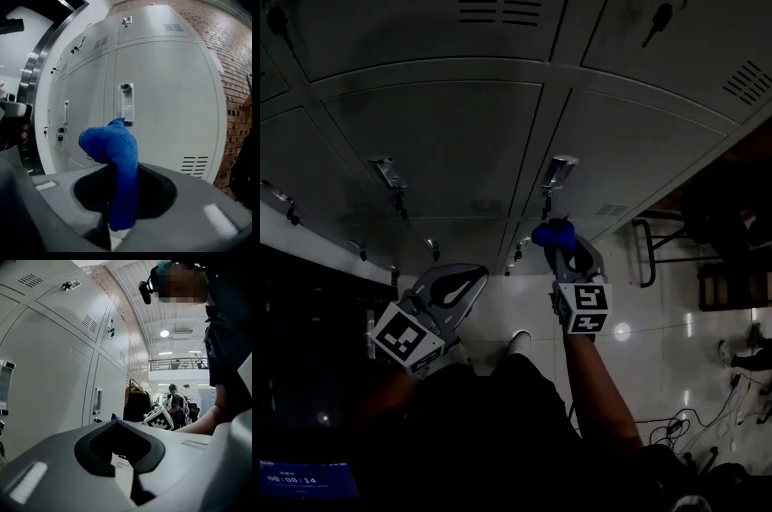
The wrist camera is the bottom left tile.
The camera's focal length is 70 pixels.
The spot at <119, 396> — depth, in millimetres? The depth is 436 mm.
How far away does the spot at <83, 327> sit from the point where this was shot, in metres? Approximately 0.196 m.
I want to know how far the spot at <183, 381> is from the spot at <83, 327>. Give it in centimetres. The distance is about 530.3 cm.
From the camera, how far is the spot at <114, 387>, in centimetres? 39.5 cm or so.
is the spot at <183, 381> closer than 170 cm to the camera no
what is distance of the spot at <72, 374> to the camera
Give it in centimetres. 17.8 cm, roughly.
